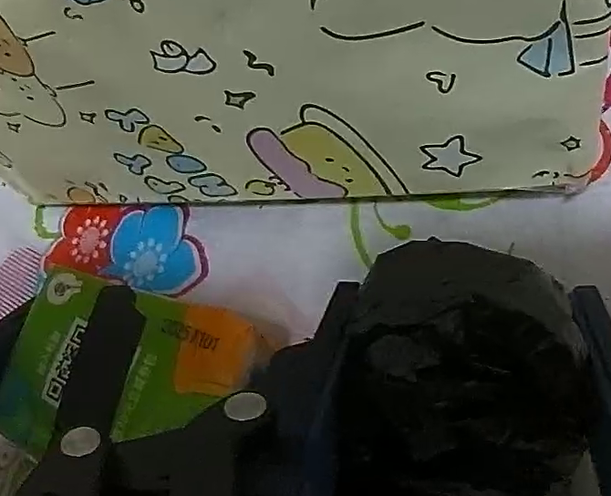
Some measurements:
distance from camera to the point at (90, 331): 136 mm.
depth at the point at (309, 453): 79 mm.
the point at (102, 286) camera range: 143 mm.
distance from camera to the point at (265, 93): 117 mm.
